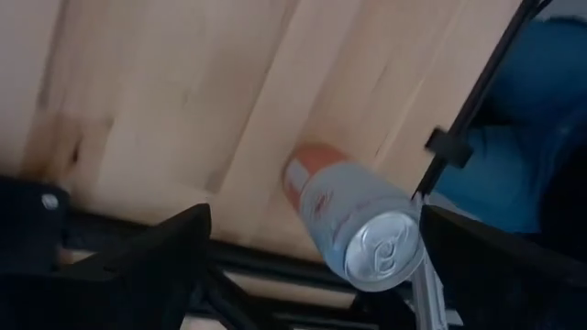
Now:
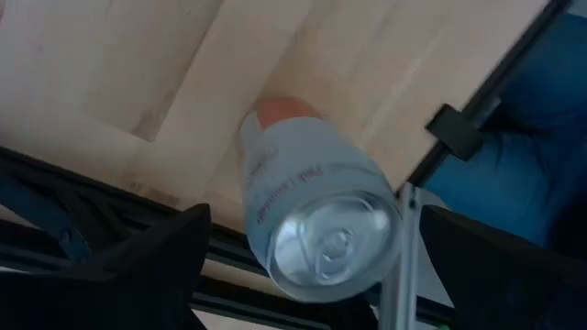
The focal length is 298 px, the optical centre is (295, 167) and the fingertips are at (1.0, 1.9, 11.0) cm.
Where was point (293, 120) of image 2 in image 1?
[331, 167]
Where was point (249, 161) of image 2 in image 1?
[308, 199]
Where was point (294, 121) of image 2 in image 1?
[333, 168]
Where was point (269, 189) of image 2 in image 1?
[337, 220]
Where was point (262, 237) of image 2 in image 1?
[338, 254]
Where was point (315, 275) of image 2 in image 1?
[374, 272]
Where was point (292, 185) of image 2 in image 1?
[352, 215]
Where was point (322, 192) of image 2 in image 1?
[373, 216]
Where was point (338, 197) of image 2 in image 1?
[382, 217]
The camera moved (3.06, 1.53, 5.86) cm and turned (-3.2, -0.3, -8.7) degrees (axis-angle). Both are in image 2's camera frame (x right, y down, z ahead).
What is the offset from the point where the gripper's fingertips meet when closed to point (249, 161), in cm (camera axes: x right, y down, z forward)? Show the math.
Match in image 1: (308, 199)
Lens distortion: small
Corrected for the turn = (308, 199) rotated by (3.2, 0.3, 8.7) degrees = (306, 184)
Shift in x = 306 - 249 = 57 px
Pixels from centre = 306 - 295 = 11 px
Depth = (focal length * move right - pixels from centre * move ahead) / shift = (298 * 3.06 - 11 * 5.86) / 57 = (911.88 - 64.46) / 57 = 847.42 / 57 = 14.9 cm
Right of the camera = (x - centre x) * depth / focal length = (249 - 295) * 14.9 / 298 = -2.3 cm
Down from the camera = (y - centre y) * depth / focal length = (161 - 167) * 14.9 / 298 = -0.3 cm
From the fingertips = (right, down, depth) - fingertips = (-2.3, -0.3, 14.9) - (1.0, 1.9, 11.0) = (-3.3, -2.2, 3.9) cm
Is that point where the fingertips would close? no
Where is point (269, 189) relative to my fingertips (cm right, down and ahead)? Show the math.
Match in image 1: (337, 220)
Lens distortion: small
Corrected for the turn = (337, 220) rotated by (3.2, 0.3, 8.7) degrees = (331, 209)
Shift in x = 331 - 269 = 62 px
Pixels from centre = 331 - 295 = 36 px
Depth = (focal length * move right - pixels from centre * move ahead) / shift = (298 * 3.06 - 36 * 5.86) / 62 = (911.88 - 210.96) / 62 = 700.92 / 62 = 11.3 cm
Right of the camera = (x - centre x) * depth / focal length = (269 - 295) * 11.3 / 298 = -1.0 cm
Down from the camera = (y - centre y) * depth / focal length = (189 - 167) * 11.3 / 298 = 0.8 cm
From the fingertips = (right, down, depth) - fingertips = (-1.0, 0.8, 11.3) - (1.0, 1.9, 11.0) = (-2.0, -1.1, 0.3) cm
Is that point where the fingertips would close? maybe
